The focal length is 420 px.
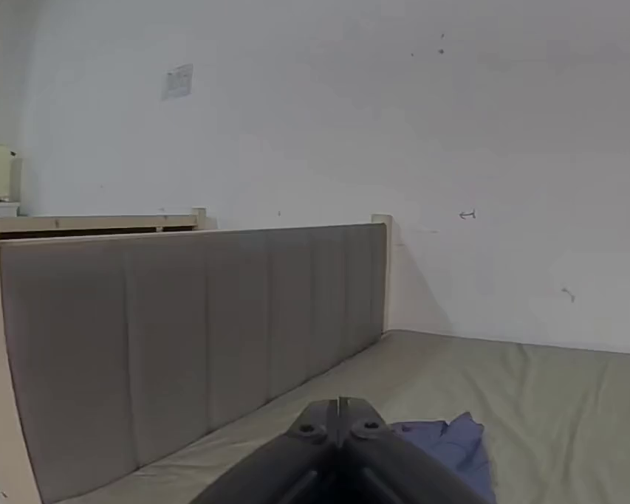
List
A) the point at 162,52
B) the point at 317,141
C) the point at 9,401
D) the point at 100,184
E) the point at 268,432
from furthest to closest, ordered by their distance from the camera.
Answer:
the point at 100,184
the point at 162,52
the point at 317,141
the point at 268,432
the point at 9,401

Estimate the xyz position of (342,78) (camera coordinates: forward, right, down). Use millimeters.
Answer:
(1431, 95, -627)

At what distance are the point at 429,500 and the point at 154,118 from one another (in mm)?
2211

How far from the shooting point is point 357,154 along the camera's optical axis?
1.422 metres

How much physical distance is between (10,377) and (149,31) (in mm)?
2171

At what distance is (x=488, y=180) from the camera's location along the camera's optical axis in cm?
120.0

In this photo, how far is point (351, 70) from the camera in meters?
1.407

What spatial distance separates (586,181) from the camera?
1.044 m

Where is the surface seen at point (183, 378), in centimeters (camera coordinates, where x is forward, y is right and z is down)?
(63.4, -21.0, 20.4)

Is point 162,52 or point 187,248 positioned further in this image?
point 162,52

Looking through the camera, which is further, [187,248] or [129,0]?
[129,0]

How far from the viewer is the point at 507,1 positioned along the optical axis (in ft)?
3.606

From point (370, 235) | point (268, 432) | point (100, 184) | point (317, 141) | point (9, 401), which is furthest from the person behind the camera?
point (100, 184)

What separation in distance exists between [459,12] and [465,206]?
657mm

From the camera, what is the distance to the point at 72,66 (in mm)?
2480

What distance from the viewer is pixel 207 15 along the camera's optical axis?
176.5 cm

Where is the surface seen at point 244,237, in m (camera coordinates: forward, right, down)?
(0.746, -0.126, -0.025)

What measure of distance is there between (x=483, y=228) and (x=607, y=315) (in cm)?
47.2

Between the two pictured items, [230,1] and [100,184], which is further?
[100,184]

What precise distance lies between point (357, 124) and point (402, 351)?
78.2cm

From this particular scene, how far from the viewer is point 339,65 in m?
1.433

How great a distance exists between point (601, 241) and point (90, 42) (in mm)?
3023

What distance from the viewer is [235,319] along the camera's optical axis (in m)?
0.730
